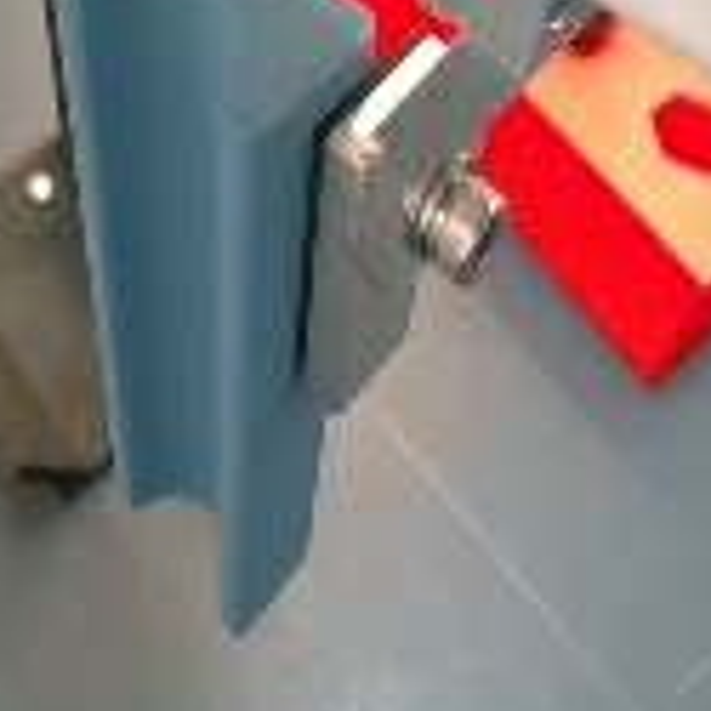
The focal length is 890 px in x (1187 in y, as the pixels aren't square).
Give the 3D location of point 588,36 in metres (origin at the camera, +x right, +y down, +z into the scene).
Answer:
(0.094, -0.098, 0.393)

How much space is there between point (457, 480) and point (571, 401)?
58 mm

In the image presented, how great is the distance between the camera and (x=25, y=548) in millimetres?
308

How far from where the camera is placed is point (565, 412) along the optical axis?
372 mm

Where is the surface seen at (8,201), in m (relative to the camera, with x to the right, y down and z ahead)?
(-0.151, -0.051, 0.371)

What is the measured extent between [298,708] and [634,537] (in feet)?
0.452

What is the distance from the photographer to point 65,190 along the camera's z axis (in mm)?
379

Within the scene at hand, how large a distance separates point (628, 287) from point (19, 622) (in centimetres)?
25.2

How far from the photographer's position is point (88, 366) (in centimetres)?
33.9

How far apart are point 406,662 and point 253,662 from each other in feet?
0.176

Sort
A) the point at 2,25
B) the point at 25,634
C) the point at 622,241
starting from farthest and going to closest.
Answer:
the point at 2,25
the point at 622,241
the point at 25,634

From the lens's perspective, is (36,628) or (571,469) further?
(571,469)

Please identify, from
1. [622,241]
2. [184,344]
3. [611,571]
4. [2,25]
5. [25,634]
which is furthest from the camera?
[2,25]

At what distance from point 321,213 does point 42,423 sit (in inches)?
8.97

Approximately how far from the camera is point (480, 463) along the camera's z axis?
355 mm

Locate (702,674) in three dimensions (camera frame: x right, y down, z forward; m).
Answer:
(0.119, 0.084, 0.328)

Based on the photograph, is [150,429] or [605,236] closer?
[150,429]

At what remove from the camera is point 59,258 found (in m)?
0.361

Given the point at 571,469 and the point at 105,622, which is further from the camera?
the point at 571,469

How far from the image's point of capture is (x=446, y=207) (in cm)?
11.6

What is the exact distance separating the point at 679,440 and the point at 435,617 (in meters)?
0.119

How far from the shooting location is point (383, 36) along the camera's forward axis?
433 millimetres

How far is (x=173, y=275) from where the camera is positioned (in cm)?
14.9
